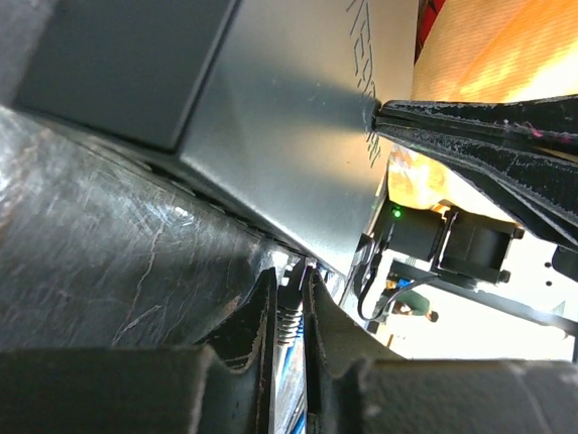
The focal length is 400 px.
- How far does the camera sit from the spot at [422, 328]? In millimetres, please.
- The spot at [422, 328] sits about 4307 mm away.
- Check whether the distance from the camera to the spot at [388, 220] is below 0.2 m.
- no
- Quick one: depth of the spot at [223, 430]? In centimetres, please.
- It's roughly 3.4 cm from the lens.
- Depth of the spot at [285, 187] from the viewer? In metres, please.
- I'd estimate 0.075 m.
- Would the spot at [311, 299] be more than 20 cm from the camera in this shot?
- no
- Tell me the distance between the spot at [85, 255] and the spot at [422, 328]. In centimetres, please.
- Close to 466.3 cm.
